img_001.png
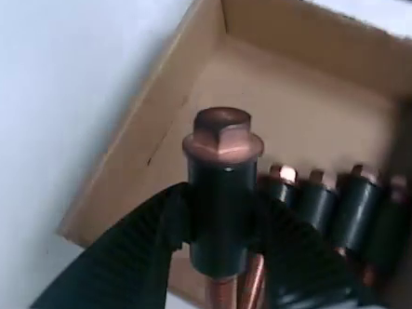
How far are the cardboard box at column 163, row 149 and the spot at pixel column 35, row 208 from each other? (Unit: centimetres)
about 8.5 cm
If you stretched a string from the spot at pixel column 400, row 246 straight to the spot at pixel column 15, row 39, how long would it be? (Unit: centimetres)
about 29.3 cm
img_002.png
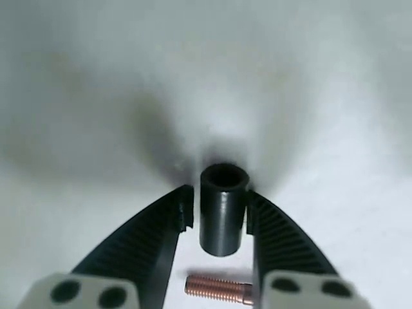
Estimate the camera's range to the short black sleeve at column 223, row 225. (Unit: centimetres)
about 12.7 cm
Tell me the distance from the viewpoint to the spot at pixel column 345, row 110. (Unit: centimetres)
about 12.4 cm
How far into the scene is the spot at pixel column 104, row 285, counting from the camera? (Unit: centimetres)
about 7.5 cm
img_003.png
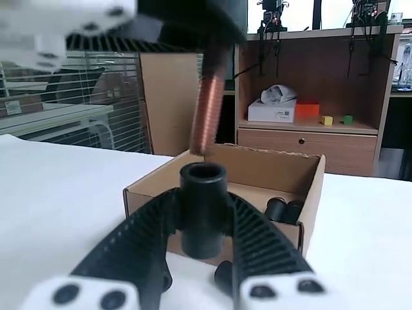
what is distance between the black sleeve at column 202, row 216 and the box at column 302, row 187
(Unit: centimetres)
about 31.8 cm
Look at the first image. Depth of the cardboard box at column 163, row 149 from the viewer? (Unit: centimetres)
about 26.4 cm
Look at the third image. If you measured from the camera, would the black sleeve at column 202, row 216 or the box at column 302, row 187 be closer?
the black sleeve
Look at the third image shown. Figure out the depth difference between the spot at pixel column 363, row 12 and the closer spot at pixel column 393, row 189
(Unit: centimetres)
about 95.9 cm
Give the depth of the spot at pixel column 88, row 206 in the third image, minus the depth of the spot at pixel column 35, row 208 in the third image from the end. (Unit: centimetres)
12.1 cm
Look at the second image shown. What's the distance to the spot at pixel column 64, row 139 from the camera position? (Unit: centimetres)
about 14.2 cm
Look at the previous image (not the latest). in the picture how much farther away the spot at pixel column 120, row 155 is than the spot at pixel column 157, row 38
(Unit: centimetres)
about 3.3 cm
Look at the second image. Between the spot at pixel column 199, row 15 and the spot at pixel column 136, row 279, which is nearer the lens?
the spot at pixel column 136, row 279
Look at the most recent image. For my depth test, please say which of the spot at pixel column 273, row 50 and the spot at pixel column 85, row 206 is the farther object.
the spot at pixel column 273, row 50
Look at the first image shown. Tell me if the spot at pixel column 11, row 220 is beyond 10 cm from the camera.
yes
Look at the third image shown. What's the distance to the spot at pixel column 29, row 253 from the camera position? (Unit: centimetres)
about 29.3 cm
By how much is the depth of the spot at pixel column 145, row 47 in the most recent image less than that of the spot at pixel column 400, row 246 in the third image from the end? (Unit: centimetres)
7.5 cm
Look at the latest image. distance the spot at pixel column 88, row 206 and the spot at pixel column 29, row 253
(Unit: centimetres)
about 10.1 cm
